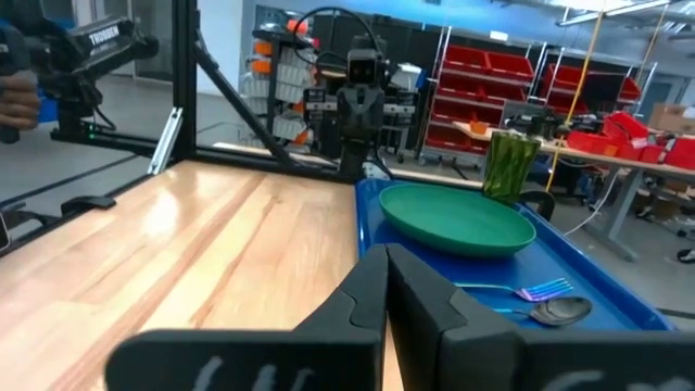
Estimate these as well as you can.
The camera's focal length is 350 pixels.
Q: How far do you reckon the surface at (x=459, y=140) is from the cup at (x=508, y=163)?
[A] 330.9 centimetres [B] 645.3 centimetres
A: [A] 330.9 centimetres
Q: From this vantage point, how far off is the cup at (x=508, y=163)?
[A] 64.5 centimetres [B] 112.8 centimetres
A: [A] 64.5 centimetres
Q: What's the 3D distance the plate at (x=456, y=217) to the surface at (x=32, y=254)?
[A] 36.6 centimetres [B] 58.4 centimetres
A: [B] 58.4 centimetres
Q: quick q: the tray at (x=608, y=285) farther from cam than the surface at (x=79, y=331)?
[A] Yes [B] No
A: [A] Yes
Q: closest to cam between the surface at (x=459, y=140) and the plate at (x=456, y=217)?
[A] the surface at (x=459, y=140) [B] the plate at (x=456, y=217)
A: [B] the plate at (x=456, y=217)
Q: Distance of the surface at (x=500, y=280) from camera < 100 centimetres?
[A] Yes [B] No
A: [A] Yes
